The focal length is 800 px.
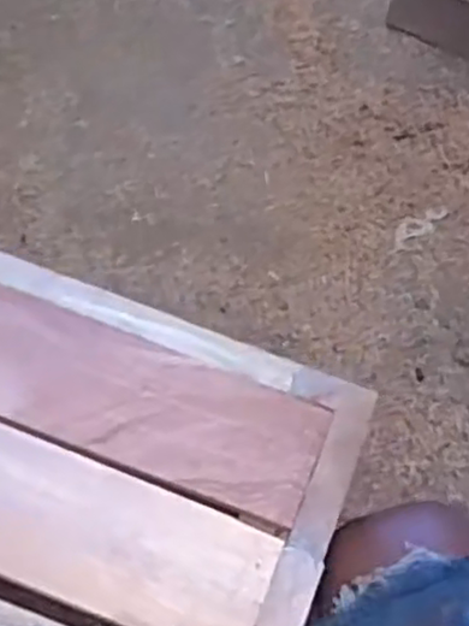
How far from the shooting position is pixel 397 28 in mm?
1087

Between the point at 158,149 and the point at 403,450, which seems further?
the point at 158,149

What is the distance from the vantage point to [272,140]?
3.204 feet

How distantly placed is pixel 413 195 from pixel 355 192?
69 mm

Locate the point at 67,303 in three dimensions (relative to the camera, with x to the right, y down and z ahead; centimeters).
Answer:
(-9.9, -0.6, 49.5)

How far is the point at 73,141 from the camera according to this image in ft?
3.294

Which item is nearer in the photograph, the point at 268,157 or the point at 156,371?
the point at 156,371

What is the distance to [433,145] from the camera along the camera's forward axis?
0.950m

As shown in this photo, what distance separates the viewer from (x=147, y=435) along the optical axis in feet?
1.498

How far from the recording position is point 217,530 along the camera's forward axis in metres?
0.434

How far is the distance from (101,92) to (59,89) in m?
0.054

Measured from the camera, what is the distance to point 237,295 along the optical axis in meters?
0.905

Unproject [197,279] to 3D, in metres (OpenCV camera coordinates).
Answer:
(-0.041, -0.038, 0.914)

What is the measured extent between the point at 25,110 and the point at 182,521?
2.396ft

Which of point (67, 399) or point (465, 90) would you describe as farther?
point (465, 90)

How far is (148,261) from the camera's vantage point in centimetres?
93.7

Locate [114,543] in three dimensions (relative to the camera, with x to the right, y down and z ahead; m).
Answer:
(-0.062, 0.120, 0.432)

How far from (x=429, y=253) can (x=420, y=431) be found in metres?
0.208

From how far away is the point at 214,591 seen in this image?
419mm

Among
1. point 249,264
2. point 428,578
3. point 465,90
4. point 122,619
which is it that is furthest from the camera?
point 465,90

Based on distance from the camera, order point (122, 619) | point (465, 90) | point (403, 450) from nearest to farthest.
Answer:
point (122, 619) → point (403, 450) → point (465, 90)

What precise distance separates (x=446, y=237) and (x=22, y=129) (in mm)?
537

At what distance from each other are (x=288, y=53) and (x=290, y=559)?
31.34 inches
